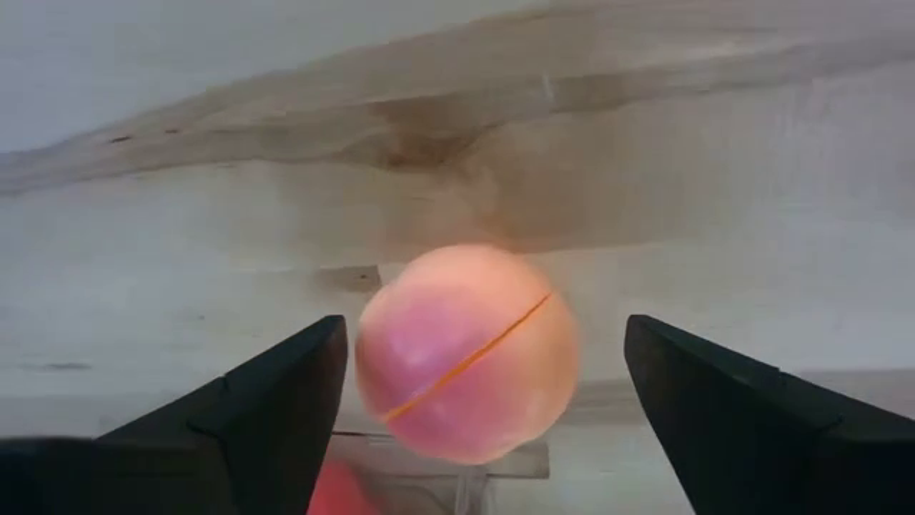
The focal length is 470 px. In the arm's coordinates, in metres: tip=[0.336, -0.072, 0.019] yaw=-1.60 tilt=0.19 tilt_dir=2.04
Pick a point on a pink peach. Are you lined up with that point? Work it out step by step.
Pink peach: at (466, 371)
Spot straight below the gripper: (500, 336)
Offset right in the picture ≈ -0.005 m
Offset up in the picture ≈ 0.003 m
Picture right, in the arm's axes = (cos(yaw), sin(yaw)) = (cos(-1.60), sin(-1.60)) = (-0.029, -1.000)
Picture up, in the arm's axes = (-sin(yaw), cos(yaw)) = (1.000, -0.029)
Move = offset right · picture right + offset up · picture up = -0.005 · (-0.029, -1.000) + 0.003 · (1.000, -0.029) = (0.003, 0.005) m
Target = tip + move = (0.336, -0.072) + (0.003, 0.005) = (0.339, -0.067) m
Length of the move = √(0.003² + 0.005²) = 0.006 m
Lined up (within 0.02 m)? 0.006 < 0.02, so yes
